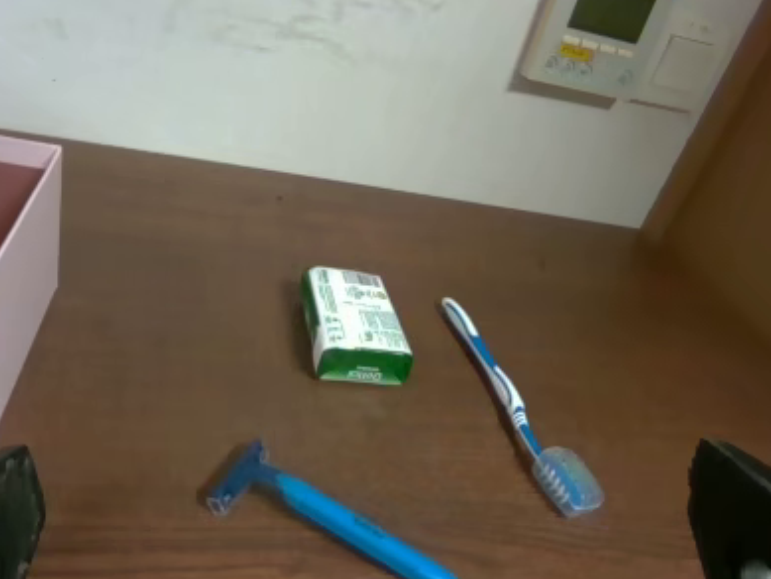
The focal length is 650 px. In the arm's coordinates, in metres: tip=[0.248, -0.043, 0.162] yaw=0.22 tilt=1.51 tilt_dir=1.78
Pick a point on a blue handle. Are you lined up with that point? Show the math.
Blue handle: pixel (427, 576)
Going straight down, the gripper lands: below the image
Offset right in the image ≈ 0.076 m
Offset up in the image ≈ 0.110 m
Image right, in the arm's axes = (cos(yaw), sin(yaw)) = (cos(0.22), sin(0.22)) = (0.976, 0.218)
Image up, in the arm's axes = (-sin(yaw), cos(yaw)) = (-0.218, 0.976)
Move = offset right * image right + offset up * image up = 0.076 * (0.976, 0.218) + 0.110 * (-0.218, 0.976) = (0.050, 0.124) m
New position = tip + move = (0.248, -0.043) + (0.050, 0.124) = (0.298, 0.081) m
Distance to move = sqrt(0.050^2 + 0.124^2) = 0.134 m
Lined up (within 0.02 m)? 0.134 >= 0.02, so no
